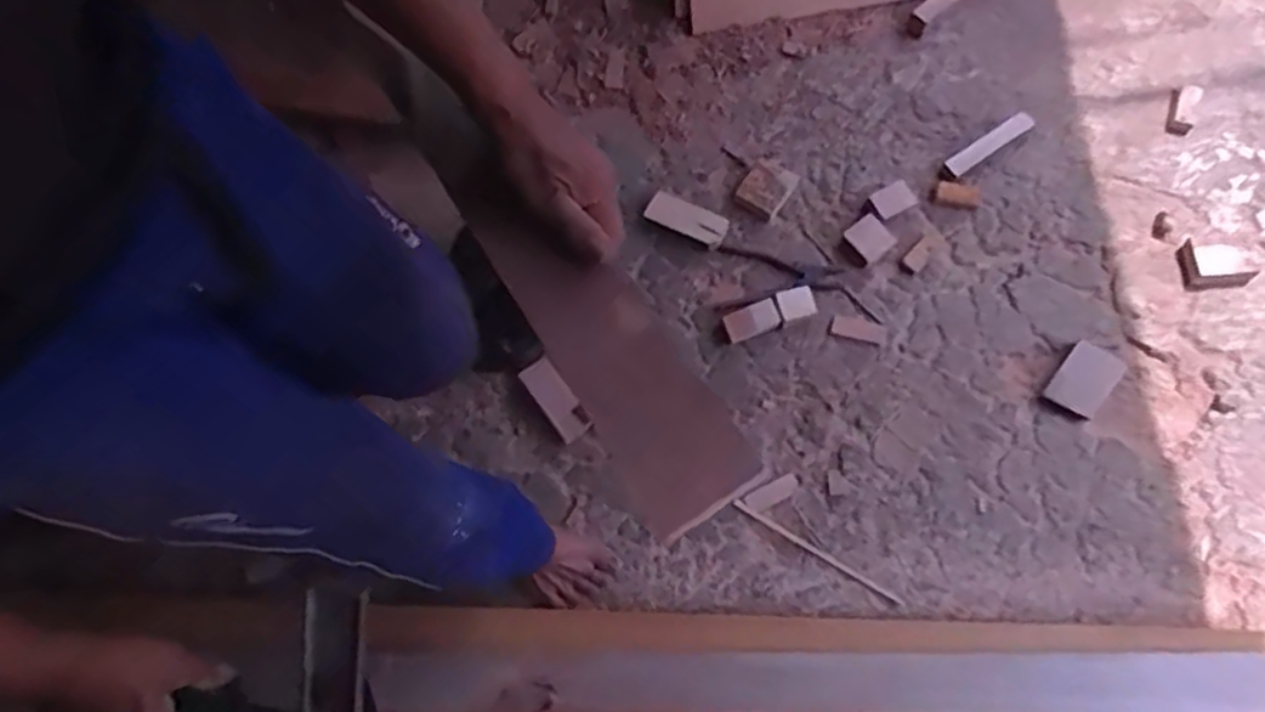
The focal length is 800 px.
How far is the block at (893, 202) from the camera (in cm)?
123.5
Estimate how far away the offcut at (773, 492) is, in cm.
114.0
